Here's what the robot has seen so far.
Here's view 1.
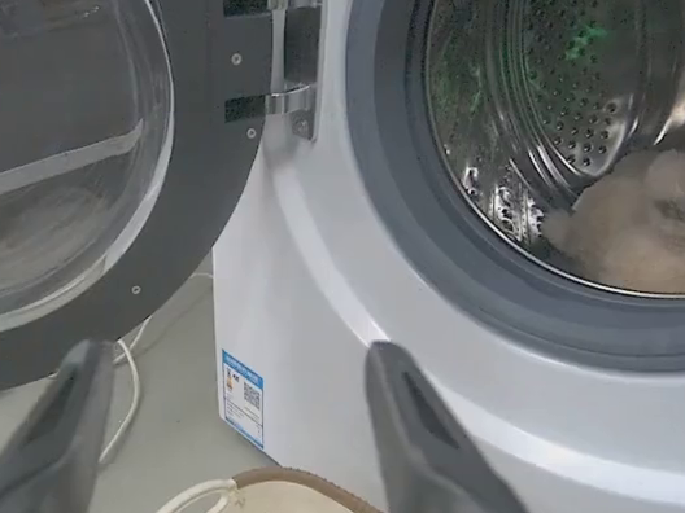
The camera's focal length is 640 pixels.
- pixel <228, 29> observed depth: 17.6 inches
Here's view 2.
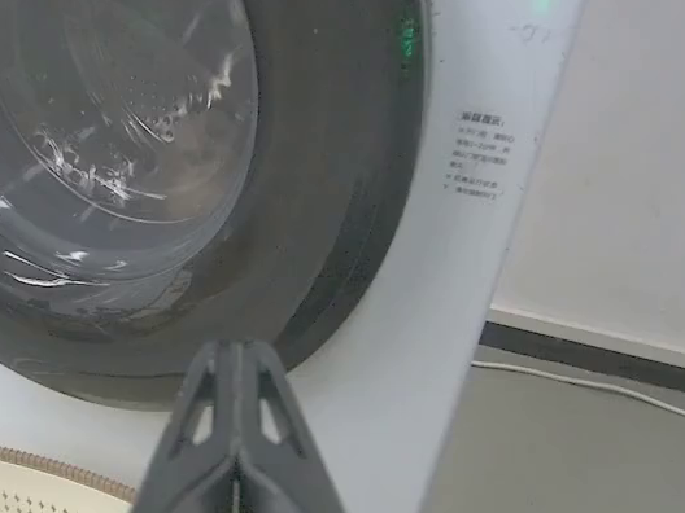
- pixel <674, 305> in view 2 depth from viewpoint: 38.2 inches
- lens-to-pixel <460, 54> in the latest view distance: 14.1 inches
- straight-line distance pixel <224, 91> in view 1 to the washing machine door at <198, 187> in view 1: 2.8 inches
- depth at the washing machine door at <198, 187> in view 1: 18.8 inches
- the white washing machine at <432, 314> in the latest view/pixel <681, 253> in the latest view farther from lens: pixel <681, 253> in the latest view
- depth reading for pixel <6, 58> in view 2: 18.1 inches
